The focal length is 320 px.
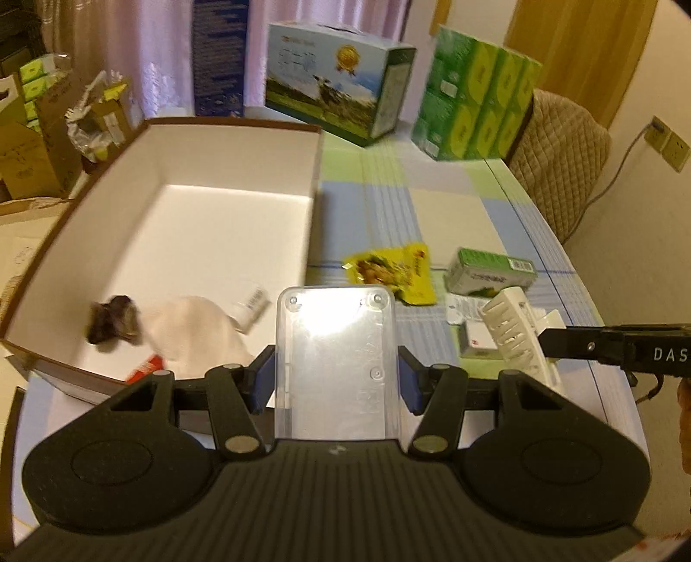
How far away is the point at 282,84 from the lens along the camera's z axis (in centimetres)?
57.6

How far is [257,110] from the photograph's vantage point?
0.626m

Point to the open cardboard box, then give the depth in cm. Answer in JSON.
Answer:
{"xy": [242, 143], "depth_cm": 38.5}

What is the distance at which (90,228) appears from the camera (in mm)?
266

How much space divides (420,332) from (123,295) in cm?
32.3

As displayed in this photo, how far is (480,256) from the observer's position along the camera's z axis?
1.186 feet

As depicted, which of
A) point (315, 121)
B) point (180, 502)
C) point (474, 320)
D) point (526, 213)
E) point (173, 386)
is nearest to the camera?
point (180, 502)

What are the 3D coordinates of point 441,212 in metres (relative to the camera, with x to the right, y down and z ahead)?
(0.162, -0.099, 0.494)

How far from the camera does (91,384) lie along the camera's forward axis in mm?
157

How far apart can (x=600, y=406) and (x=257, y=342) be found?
453mm

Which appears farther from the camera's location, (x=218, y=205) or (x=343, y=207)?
(x=343, y=207)

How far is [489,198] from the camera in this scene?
0.549 m

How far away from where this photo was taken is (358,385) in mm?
124

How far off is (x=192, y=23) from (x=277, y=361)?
477 mm

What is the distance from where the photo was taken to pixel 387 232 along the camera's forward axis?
1.445 feet

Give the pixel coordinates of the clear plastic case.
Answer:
[337,363]

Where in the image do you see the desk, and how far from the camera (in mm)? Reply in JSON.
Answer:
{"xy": [454, 208], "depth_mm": 506}

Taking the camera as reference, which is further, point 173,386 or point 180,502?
point 173,386

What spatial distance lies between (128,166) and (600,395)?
0.695 meters

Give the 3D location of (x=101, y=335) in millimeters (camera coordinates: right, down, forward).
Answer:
(-231, 59, 246)
